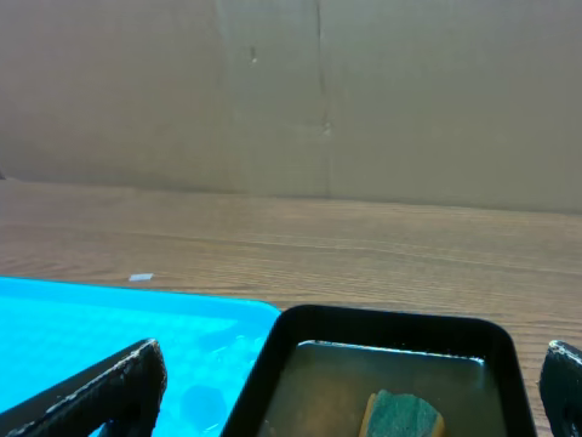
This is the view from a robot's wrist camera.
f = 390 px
- 20 centimetres forward along the gripper axis — would that still leave it short of the sponge near <400, 416>?
- No
- How much higher or lower than the tool line is the sponge near <400, 416>, as seen by the wrist camera? A rough figure will do.
- Down 15 centimetres
- I need to line up with the sponge near <400, 416>. How far sideways? A rough figure will do.
- Right 3 centimetres
